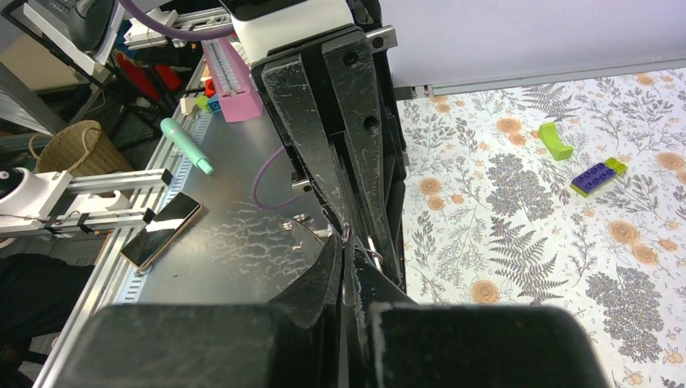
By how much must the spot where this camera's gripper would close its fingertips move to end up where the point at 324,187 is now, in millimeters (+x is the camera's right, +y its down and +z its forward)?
(-10, -24, 27)

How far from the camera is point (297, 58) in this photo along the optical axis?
6.56 inches

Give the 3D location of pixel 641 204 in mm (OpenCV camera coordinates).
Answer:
(472, 11, 553)

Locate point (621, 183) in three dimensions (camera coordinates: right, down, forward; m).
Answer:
(0.464, -0.025, 0.583)

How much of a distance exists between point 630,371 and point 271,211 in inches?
23.12

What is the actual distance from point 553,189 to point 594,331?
0.237m

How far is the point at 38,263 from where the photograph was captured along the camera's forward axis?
2.656ft

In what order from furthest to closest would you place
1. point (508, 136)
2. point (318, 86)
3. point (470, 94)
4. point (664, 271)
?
1. point (470, 94)
2. point (508, 136)
3. point (664, 271)
4. point (318, 86)

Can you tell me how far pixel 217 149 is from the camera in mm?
824

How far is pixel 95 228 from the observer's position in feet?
2.385

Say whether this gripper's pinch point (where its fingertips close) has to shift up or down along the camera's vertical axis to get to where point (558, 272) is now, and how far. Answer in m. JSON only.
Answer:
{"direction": "down", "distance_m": 0.092}

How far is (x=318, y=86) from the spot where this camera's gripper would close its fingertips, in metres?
0.079

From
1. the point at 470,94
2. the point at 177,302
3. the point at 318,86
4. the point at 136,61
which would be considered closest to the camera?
the point at 318,86

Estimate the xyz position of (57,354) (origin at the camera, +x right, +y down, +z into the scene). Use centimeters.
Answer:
(-48.8, 26.4, 58.4)

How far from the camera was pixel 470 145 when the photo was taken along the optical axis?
69.0cm

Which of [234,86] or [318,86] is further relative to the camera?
[234,86]

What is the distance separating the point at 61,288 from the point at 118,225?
0.233 meters

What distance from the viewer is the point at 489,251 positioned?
55.2cm

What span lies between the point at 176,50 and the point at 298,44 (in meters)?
1.349

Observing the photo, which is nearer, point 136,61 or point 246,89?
point 246,89

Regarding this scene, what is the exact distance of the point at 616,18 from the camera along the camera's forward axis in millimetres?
742

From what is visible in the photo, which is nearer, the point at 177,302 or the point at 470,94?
the point at 177,302

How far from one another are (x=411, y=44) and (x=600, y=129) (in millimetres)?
432

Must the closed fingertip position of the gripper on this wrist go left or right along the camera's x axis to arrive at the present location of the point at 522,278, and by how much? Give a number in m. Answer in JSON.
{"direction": "right", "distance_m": 0.264}

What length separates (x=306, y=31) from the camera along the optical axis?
170mm

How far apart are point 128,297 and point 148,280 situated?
4.2 cm

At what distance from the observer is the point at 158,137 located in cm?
225.9
